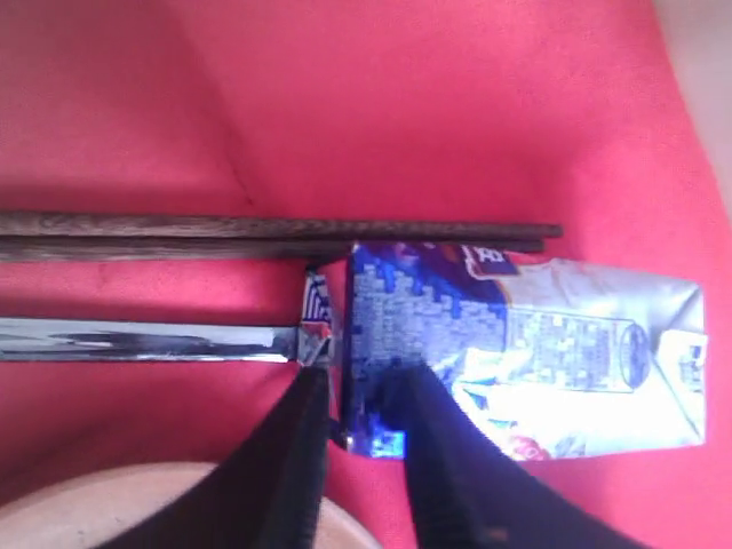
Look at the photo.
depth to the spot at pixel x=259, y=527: 2.7 in
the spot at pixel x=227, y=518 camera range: 2.6 in
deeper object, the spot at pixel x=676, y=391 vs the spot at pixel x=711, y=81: The spot at pixel x=711, y=81
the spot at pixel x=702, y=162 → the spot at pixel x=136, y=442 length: 8.0 in
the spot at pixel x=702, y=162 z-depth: 7.8 in
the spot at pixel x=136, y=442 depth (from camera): 6.0 in
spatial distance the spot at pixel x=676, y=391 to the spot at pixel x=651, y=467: 2.9 in
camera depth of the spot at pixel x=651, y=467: 8.0 in
